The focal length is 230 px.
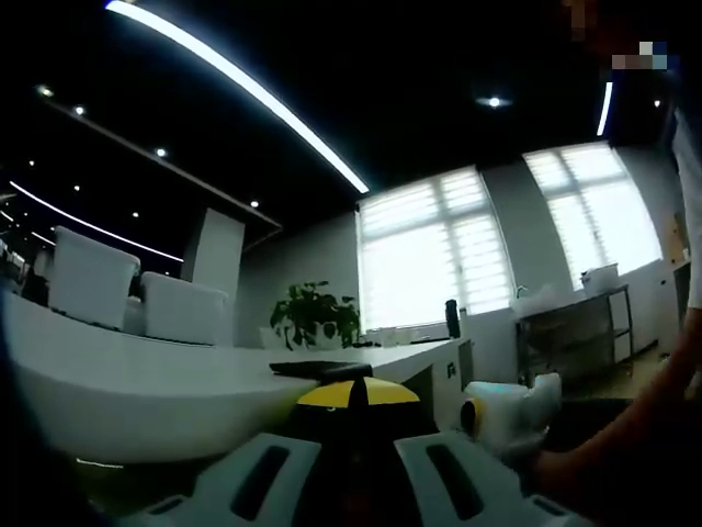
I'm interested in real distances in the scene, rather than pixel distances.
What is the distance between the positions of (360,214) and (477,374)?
8.587 ft

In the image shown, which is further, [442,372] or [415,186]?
[415,186]

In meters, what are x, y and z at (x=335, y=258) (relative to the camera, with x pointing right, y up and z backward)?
(-0.341, 0.100, -3.317)

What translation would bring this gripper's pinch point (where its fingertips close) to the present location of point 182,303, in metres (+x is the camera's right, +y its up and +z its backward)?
(-0.685, -0.098, -0.579)

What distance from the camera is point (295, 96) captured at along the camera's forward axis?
1.871 m

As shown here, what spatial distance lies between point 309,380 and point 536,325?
2.147 m

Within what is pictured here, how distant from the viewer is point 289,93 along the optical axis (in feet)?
6.011

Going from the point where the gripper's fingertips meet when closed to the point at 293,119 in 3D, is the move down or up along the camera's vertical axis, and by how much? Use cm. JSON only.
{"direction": "up", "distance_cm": 137.6}

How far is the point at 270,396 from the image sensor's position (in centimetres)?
7.8

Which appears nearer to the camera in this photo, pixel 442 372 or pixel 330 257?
pixel 442 372

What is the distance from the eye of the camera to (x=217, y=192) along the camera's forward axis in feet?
8.602

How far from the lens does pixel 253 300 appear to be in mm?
4011

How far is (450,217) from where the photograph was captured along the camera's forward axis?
2.596 meters

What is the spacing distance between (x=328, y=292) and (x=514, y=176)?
115.48 inches

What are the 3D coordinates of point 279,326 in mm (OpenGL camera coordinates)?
(-365, -280, -994)

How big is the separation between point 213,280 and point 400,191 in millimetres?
2944

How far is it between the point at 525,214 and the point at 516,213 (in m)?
0.124

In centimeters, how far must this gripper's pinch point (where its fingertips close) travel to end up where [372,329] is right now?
268.7

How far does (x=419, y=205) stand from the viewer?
2875 millimetres

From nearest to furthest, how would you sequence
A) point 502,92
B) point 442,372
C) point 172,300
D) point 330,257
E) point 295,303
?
point 442,372
point 172,300
point 295,303
point 502,92
point 330,257

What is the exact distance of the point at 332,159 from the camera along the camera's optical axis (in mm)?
2342

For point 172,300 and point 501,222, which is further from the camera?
point 501,222

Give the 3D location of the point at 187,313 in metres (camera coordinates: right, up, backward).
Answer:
(-0.678, -0.189, -0.715)

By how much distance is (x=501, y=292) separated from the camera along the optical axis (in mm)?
2046

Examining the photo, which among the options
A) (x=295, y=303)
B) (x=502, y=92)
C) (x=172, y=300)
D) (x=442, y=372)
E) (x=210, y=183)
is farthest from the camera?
(x=210, y=183)

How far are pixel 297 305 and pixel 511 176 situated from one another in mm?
2805

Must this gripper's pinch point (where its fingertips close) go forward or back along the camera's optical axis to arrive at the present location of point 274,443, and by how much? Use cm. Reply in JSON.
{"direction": "back", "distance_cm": 7.2}
